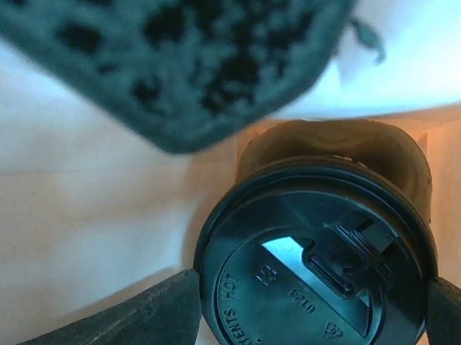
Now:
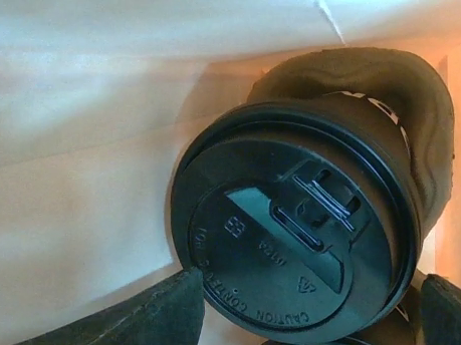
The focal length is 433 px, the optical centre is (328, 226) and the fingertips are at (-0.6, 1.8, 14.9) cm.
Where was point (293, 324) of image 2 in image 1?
out of view
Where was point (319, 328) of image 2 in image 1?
out of view
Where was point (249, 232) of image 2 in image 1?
[280, 280]
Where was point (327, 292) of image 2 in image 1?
[354, 337]
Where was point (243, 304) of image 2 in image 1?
out of view
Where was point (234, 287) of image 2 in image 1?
[257, 337]
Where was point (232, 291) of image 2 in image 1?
[255, 341]
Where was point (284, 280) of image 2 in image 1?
[310, 326]
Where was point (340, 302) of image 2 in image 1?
out of view
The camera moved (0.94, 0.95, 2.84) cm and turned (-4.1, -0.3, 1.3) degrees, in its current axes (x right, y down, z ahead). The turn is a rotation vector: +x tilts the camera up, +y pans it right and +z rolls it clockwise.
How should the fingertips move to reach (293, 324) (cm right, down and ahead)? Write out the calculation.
In image 1: out of view, so can't triangulate
Depth ≈ 13.4 cm
Right of the camera = (x − centre x) × depth ÷ focal length = (293 − 328) × 13.4 ÷ 433 = -1.1 cm
Down from the camera = (y − centre y) × depth ÷ focal length = (324 − 226) × 13.4 ÷ 433 = 3.0 cm
Offset = (right, down, depth) − fingertips = (-1.1, 3.0, 13.4) − (-0.6, 1.8, 14.9) = (-0.5, 1.2, -1.5) cm
Between the fingers? yes
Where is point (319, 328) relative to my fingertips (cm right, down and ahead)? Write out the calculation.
In image 1: out of view, so can't triangulate
Depth ≈ 13.3 cm
Right of the camera = (x − centre x) × depth ÷ focal length = (319 − 328) × 13.3 ÷ 433 = -0.3 cm
Down from the camera = (y − centre y) × depth ÷ focal length = (328 − 226) × 13.3 ÷ 433 = 3.1 cm
Offset = (right, down, depth) − fingertips = (-0.3, 3.1, 13.3) − (-0.6, 1.8, 14.9) = (0.3, 1.3, -1.6) cm
Between the fingers? yes
